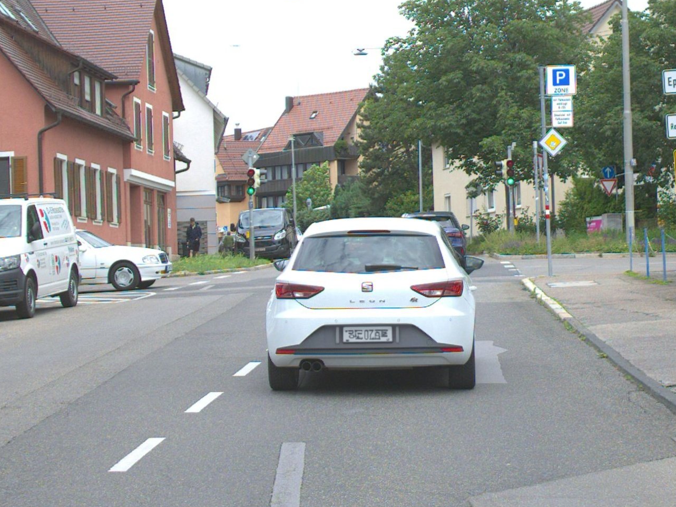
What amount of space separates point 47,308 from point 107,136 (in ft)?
82.0

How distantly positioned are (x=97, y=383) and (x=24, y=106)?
32918 mm

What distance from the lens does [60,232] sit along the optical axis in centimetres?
3040

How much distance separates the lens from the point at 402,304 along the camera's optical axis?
46.1 feet

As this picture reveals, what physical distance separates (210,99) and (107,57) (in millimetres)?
23185

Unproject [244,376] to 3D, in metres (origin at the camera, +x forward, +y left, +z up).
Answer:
(17.03, 0.88, -1.14)

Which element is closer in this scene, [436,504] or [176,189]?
[436,504]

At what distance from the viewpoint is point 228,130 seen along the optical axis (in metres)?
77.6

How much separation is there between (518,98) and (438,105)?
514 cm

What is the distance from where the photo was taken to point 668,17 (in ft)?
183

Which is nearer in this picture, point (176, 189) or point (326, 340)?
point (326, 340)

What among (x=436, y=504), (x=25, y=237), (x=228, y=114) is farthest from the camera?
(x=228, y=114)

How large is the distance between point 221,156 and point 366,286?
210 feet

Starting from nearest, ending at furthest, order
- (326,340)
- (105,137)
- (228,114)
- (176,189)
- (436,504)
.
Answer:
(436,504) → (326,340) → (105,137) → (176,189) → (228,114)

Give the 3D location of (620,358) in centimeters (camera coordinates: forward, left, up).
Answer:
(1788, -281, -104)

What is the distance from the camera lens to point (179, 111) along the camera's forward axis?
63.9 meters

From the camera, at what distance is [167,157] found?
201 feet

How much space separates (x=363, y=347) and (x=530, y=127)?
49.5 m

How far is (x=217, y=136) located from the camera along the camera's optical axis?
255 feet

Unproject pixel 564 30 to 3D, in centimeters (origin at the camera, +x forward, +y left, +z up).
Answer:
(6306, -793, 775)

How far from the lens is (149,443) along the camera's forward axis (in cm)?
1204

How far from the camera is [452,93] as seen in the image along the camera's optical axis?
6491 centimetres

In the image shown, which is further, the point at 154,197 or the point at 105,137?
the point at 154,197
